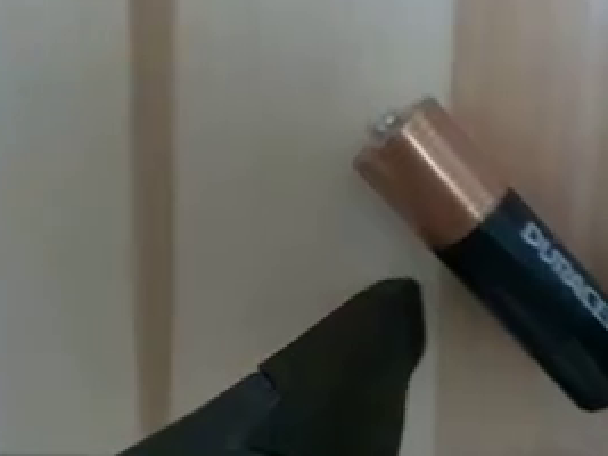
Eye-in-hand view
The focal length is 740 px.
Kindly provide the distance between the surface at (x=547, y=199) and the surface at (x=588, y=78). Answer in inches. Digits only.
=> 0.7
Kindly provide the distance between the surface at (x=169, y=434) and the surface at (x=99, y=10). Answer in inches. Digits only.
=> 2.2
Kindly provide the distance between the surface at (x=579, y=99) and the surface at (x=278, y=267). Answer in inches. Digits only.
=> 1.8
